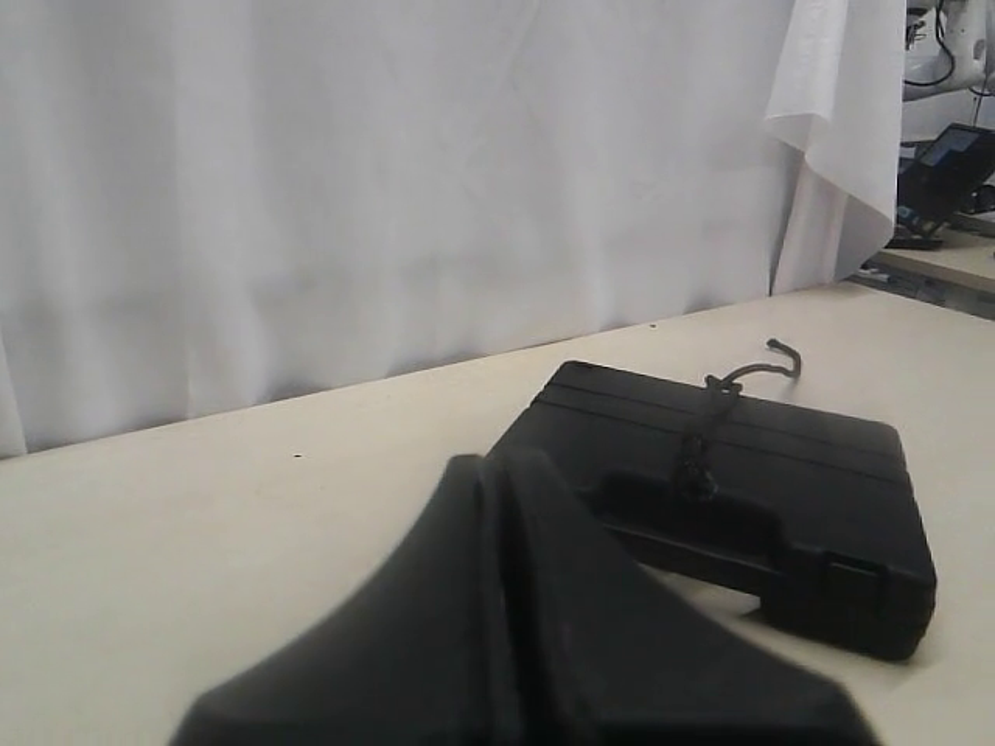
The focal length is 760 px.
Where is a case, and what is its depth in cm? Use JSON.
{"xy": [779, 482], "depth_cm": 49.8}
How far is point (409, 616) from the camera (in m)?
0.076
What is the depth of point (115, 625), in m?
0.432
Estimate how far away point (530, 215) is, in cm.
84.3
